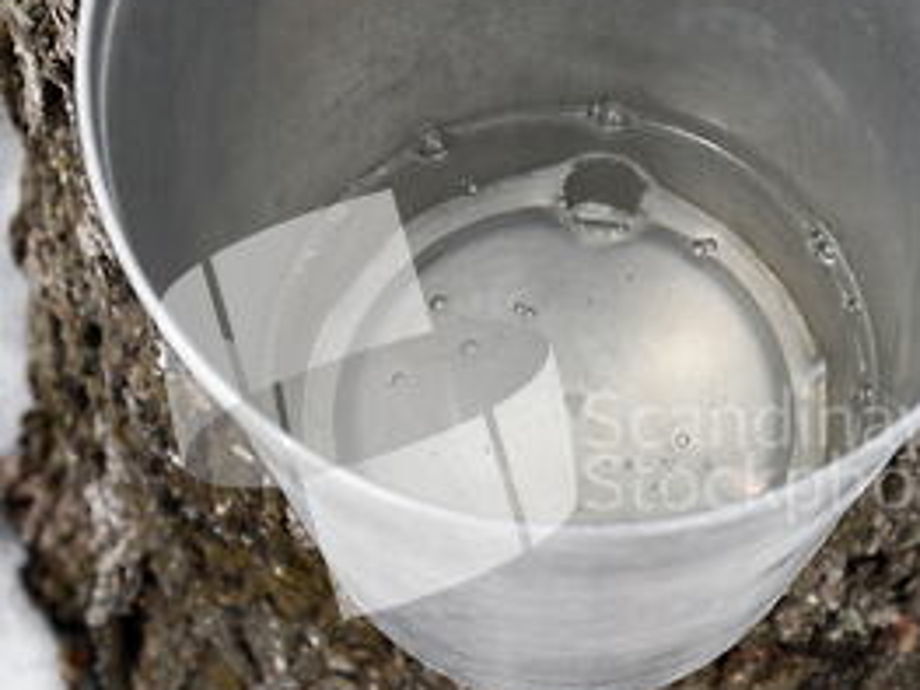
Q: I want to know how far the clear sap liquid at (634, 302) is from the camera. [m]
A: Estimated at 0.693 m.
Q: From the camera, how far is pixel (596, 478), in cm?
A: The depth is 66.7 cm.
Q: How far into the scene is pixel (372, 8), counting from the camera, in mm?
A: Maybe 642 mm.
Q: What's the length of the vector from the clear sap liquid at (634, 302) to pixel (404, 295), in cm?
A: Roughly 7.3 cm in a straight line.
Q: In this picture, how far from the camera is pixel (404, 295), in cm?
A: About 69.1 cm from the camera.
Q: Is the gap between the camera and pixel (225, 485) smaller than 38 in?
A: yep
